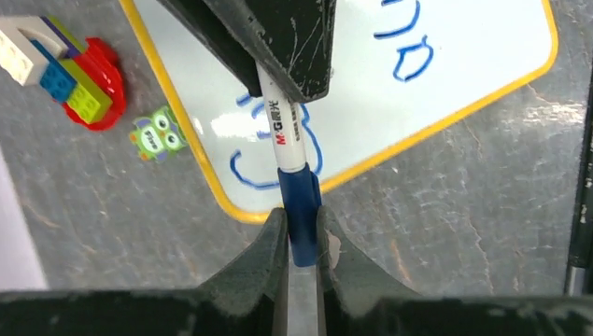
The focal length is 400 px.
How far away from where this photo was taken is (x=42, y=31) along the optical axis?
437 mm

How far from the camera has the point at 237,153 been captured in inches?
8.90

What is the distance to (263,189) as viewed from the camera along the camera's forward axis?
0.23 m

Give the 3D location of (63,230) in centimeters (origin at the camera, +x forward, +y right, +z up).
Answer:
(58.7, -33.4, -8.9)

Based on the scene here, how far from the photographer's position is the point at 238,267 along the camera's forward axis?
89 millimetres

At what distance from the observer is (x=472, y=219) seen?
0.39m

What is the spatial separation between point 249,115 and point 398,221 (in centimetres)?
24.8

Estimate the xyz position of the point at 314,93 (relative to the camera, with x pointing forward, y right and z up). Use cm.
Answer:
(11.6, 0.5, 2.1)

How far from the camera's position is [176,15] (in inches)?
4.03

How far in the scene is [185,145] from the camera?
1.471 ft

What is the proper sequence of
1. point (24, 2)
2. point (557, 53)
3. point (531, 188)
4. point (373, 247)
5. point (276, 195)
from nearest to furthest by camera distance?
point (276, 195) → point (557, 53) → point (531, 188) → point (373, 247) → point (24, 2)

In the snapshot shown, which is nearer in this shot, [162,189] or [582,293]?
[582,293]

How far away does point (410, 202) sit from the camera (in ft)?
1.33

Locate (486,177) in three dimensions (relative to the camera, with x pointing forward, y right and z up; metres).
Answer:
(0.375, 0.179, -0.009)

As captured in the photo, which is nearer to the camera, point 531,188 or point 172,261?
point 531,188

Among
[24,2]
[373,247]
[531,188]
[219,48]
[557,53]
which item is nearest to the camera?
[219,48]

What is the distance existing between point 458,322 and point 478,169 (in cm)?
37.7

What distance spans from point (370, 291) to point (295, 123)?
62mm

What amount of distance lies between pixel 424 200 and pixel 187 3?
34.8cm

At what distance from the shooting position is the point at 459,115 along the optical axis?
0.891 feet

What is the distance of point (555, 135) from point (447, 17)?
0.17 m

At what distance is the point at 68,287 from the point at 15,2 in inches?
16.09

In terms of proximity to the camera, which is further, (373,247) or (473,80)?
(373,247)
